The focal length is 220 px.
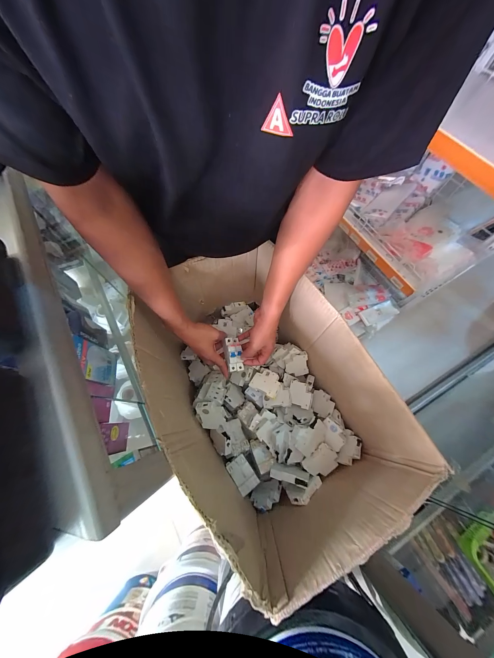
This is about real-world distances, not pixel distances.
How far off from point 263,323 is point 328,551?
378 millimetres

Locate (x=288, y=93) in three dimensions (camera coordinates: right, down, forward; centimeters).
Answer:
(3.2, -18.3, 17.2)

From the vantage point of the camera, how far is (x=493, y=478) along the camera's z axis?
28.31 inches

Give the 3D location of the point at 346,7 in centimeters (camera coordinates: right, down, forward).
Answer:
(6.3, -20.3, 14.0)

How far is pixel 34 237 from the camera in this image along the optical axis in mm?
280

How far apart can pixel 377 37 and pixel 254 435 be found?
683 millimetres

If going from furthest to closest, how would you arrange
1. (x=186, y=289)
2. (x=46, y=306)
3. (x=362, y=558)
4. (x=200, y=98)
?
(x=186, y=289), (x=362, y=558), (x=46, y=306), (x=200, y=98)

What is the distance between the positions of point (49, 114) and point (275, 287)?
34.5 cm

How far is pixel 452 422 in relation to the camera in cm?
104.7

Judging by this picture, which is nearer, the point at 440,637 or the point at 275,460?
the point at 440,637

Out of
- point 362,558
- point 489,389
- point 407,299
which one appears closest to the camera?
point 362,558

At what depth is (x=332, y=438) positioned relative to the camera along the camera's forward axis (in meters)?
0.554

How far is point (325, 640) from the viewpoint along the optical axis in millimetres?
257

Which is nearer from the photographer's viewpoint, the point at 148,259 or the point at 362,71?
the point at 362,71

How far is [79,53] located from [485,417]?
1.469 metres

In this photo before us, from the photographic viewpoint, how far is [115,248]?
1.056ft

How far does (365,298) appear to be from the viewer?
1266 mm

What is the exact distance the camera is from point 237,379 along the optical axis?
660mm

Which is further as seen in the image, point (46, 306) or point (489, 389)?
point (489, 389)

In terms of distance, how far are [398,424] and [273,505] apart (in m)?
0.367

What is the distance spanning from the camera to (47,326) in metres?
0.220

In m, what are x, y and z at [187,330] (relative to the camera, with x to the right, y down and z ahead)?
(-0.125, 0.003, 0.469)

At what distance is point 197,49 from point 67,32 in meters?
0.080
